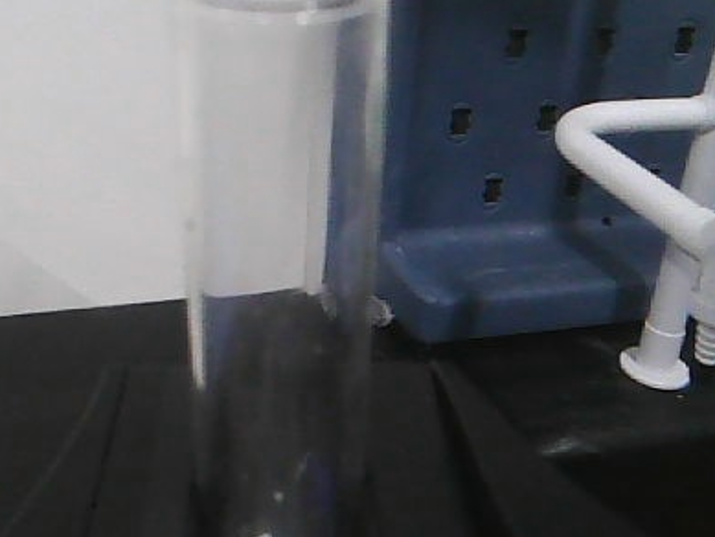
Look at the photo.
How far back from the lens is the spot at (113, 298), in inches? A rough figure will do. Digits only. 26
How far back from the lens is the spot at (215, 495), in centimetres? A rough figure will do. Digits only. 9
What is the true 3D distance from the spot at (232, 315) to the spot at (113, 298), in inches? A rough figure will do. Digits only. 23
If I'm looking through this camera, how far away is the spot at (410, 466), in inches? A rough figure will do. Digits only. 4
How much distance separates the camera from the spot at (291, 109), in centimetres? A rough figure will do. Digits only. 8
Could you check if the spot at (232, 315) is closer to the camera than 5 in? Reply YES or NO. YES.
